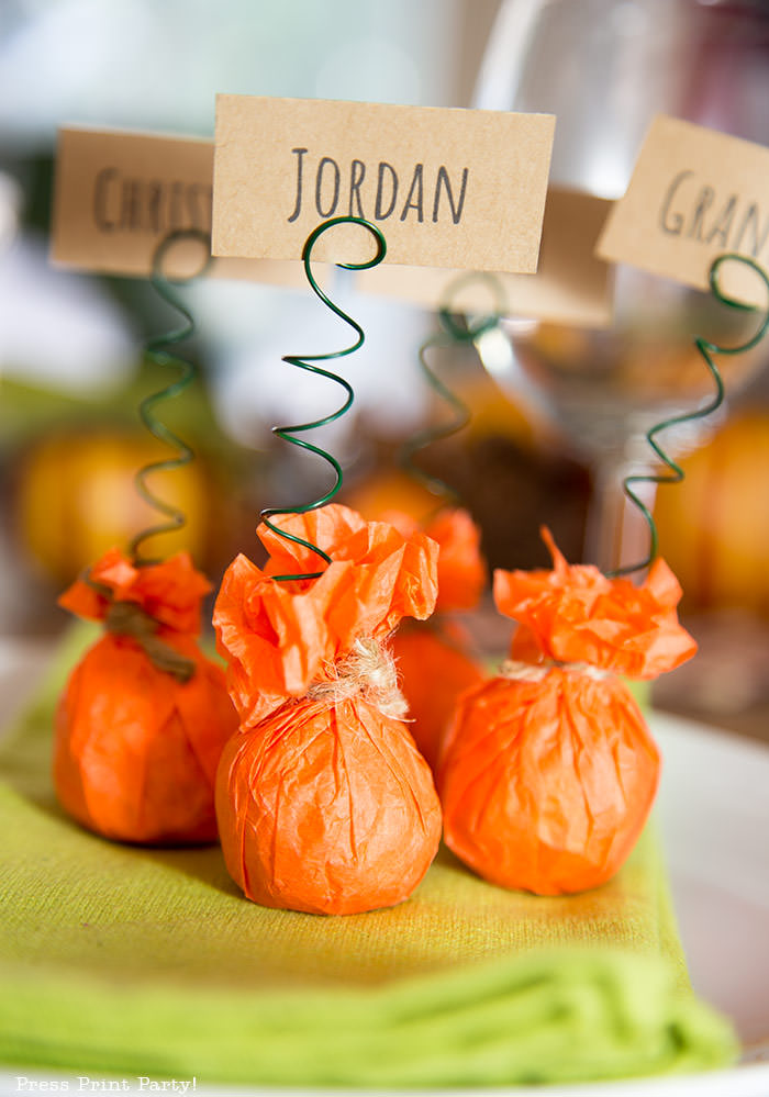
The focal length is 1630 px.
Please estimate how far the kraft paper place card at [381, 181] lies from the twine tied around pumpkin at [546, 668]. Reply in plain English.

Roughly 10.1 centimeters in a straight line.

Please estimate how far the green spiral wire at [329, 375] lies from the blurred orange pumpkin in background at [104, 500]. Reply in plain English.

Roughly 35.7 centimeters in a straight line.

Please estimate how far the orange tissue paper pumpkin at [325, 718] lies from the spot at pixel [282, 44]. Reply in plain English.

Roughly 61.2 centimeters in a straight line.

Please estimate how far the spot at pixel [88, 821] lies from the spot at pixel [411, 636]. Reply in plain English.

Roughly 8.7 centimeters in a straight line.

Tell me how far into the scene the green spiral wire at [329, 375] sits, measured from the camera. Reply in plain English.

Depth: 30.1 centimeters.

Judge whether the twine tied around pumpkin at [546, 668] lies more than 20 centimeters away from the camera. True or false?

True

